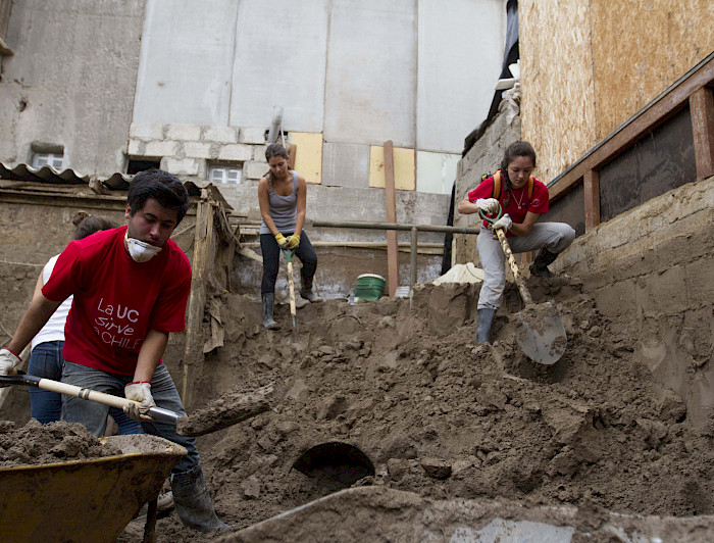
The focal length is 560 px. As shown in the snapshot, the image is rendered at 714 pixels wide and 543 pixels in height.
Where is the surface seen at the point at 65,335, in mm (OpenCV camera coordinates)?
(-1363, 298, 2609)

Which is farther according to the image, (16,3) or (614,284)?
(16,3)

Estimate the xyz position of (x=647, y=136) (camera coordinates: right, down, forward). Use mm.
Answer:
(2110, -983, 4055)

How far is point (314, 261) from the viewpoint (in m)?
5.80

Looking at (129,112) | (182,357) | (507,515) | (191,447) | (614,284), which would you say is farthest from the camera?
(129,112)

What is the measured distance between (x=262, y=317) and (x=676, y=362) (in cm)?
382

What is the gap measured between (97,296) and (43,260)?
138 inches

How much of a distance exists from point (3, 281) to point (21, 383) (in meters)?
3.63

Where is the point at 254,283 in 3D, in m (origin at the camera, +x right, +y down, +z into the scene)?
(-1.42, 0.16, 7.71)

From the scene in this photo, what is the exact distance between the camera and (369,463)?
334cm

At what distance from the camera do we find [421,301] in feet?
16.6

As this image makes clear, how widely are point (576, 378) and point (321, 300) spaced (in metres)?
2.97

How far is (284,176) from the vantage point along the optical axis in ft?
18.4

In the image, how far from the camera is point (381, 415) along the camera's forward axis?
376cm

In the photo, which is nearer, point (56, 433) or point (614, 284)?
point (56, 433)

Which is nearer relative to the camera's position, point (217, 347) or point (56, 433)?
point (56, 433)

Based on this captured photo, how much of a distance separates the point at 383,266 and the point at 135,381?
5.79 meters

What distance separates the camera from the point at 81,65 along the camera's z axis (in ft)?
28.3

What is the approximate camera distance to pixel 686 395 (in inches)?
125

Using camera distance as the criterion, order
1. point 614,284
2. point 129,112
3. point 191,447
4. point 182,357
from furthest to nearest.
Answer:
1. point 129,112
2. point 182,357
3. point 614,284
4. point 191,447

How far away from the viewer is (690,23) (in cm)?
356

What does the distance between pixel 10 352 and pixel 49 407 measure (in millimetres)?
559

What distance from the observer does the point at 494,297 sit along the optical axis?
4.15 m
